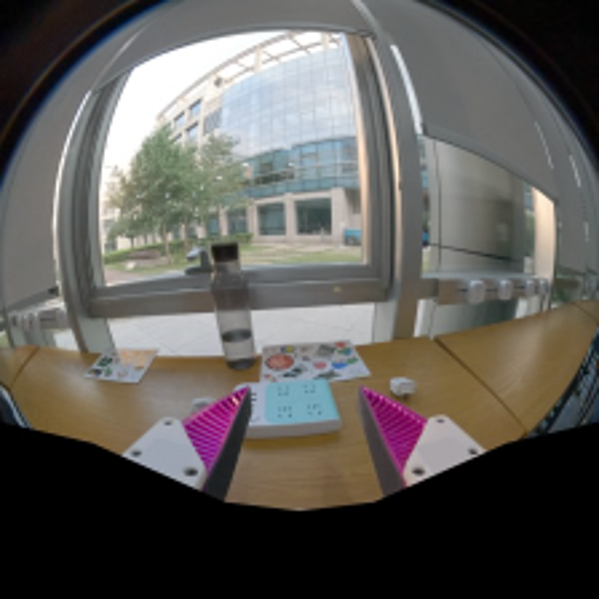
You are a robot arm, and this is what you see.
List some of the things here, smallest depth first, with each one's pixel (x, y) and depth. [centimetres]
1. white blue power strip: [300, 407], 31.2 cm
2. clear water bottle: [228, 284], 40.7 cm
3. sticker sheet: [118, 365], 43.2 cm
4. sticker sheet: [338, 359], 48.0 cm

